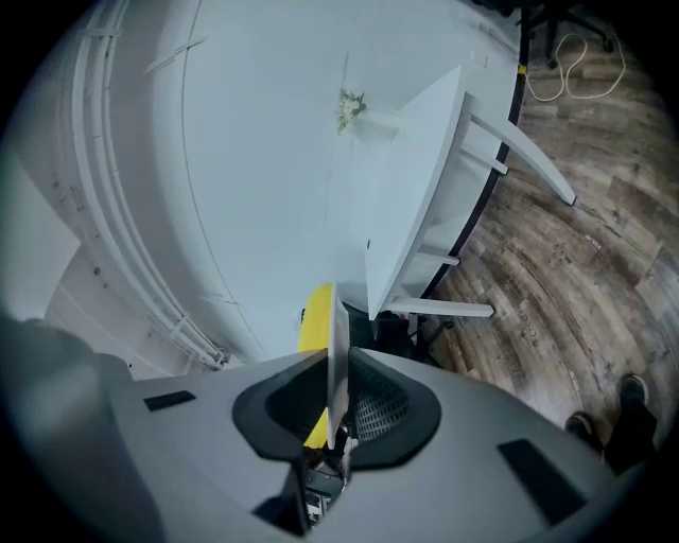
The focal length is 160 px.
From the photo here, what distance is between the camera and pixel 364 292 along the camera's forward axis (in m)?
1.604

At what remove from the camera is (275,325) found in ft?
7.289

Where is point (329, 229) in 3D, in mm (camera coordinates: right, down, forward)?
(-88, -301, 1171)

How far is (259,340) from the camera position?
9.026 ft

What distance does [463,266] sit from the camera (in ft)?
3.869

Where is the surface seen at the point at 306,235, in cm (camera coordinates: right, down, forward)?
(-27.4, -26.6, 122.0)

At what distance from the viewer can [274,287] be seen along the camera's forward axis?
5.453 feet

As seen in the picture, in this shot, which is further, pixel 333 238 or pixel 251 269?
pixel 251 269

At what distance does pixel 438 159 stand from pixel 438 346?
5.074 ft

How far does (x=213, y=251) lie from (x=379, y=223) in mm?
1612

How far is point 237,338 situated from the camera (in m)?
2.847

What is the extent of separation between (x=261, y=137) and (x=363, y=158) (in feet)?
2.130

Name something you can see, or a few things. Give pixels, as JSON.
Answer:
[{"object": "plate", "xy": [336, 328]}, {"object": "corn", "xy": [314, 318]}]

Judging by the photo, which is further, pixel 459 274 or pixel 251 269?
pixel 251 269

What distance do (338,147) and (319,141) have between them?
0.391 ft

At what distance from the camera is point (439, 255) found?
46.54 inches

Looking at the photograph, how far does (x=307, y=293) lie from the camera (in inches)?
65.86

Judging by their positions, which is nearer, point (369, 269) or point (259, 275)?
point (369, 269)
